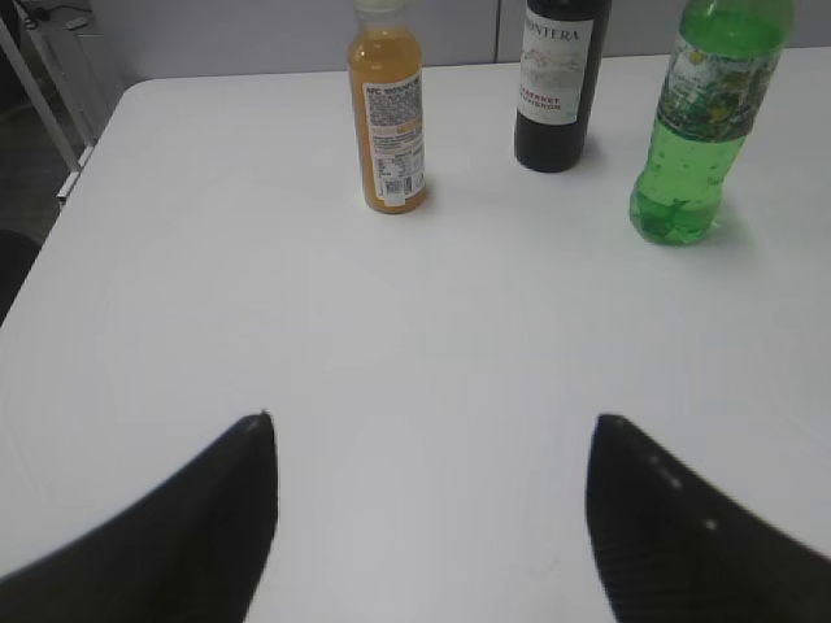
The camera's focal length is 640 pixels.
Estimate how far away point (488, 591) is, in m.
0.332
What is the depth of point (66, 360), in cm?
43.0
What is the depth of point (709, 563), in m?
0.075
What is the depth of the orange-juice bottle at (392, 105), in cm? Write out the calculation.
Actual size ~ 4.9 cm
Opposite edges: (355, 107), (421, 105)
Size in pixels = sqrt((421 - 355)**2 + (107 - 105)**2) = 66 px
Distance = focal length * actual size / size in pixels = 640 * 4.9 / 66 = 47.5 cm
